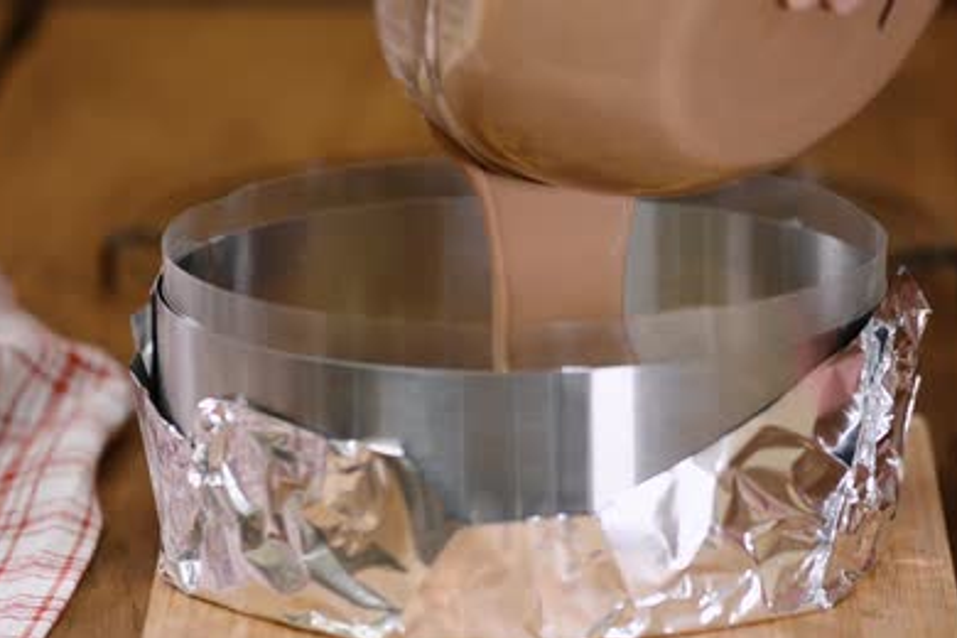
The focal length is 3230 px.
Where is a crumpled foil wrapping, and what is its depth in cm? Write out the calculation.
Location: (545, 570)
Endpoints: (163, 555), (899, 482)
Span in pixels = √((899 - 163)² + (555 - 482)²) = 740 px
True span ≈ 21.3 cm
Depth = focal length × true span / span in pixels = 3230 × 21.3 / 740 = 93.0 cm
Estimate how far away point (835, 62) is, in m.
0.942
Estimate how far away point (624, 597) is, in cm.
92.2
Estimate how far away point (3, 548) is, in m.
1.026
